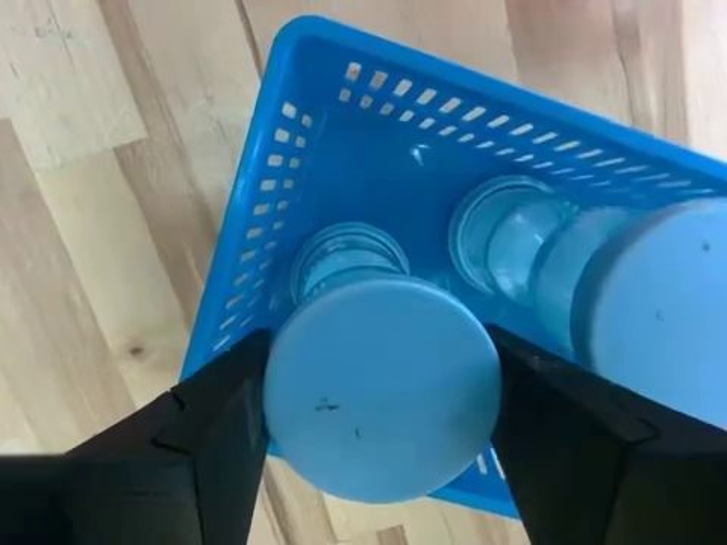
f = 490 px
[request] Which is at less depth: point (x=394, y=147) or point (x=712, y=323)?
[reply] Point (x=712, y=323)
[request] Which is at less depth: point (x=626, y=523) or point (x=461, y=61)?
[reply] Point (x=626, y=523)
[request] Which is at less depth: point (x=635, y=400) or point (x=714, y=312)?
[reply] Point (x=635, y=400)
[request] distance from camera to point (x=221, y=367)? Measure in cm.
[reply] 8.1 centimeters
